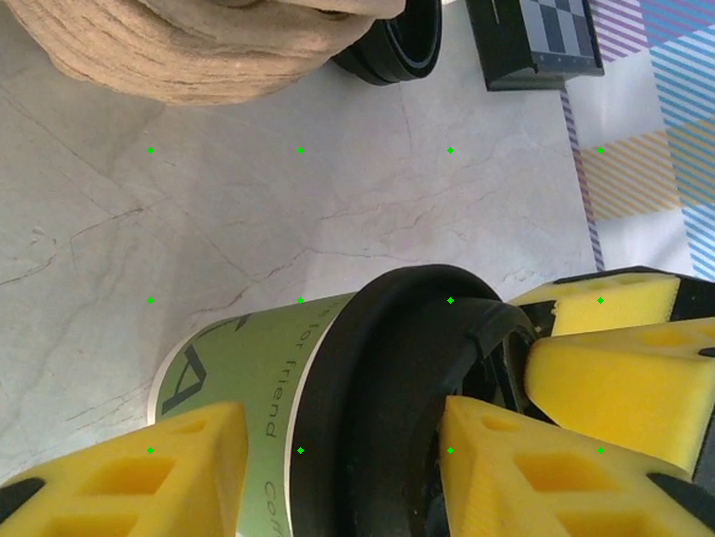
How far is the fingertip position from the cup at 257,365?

3.8 cm

